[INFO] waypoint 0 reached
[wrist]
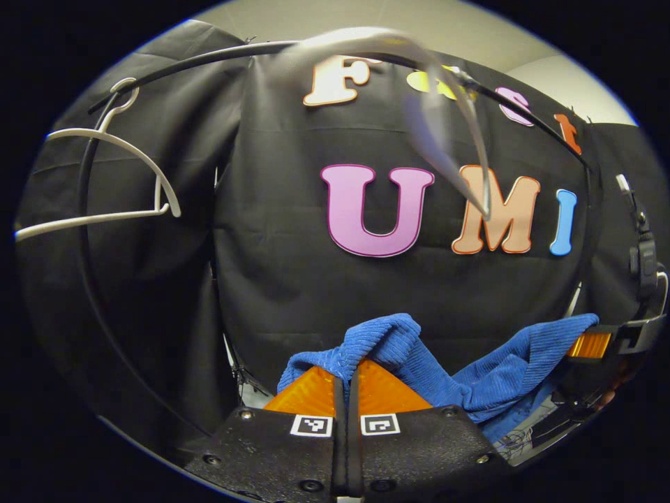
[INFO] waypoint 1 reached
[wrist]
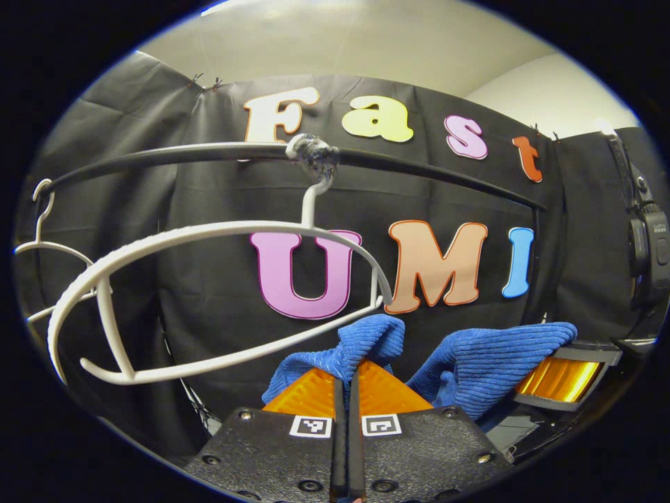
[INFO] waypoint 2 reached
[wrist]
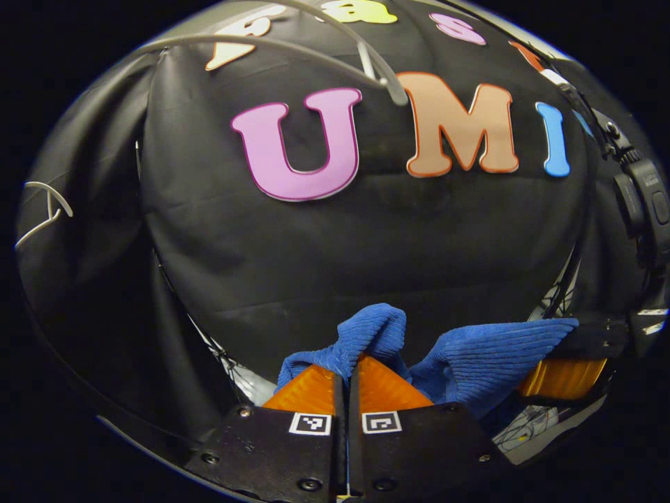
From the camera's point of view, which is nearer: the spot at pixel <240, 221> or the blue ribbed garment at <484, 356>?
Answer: blue ribbed garment at <484, 356>
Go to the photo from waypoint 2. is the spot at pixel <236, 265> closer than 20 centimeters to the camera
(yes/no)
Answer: no
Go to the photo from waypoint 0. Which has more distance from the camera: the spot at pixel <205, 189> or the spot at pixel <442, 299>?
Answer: spot at pixel <442, 299>
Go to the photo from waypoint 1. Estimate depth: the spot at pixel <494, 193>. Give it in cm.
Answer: 24.8
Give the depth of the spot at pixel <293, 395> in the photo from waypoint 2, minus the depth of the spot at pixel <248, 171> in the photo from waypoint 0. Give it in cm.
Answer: -49.1
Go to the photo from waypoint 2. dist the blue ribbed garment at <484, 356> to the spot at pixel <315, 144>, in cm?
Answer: 49.8
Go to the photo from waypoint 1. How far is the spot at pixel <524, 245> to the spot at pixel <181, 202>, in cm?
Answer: 113.6
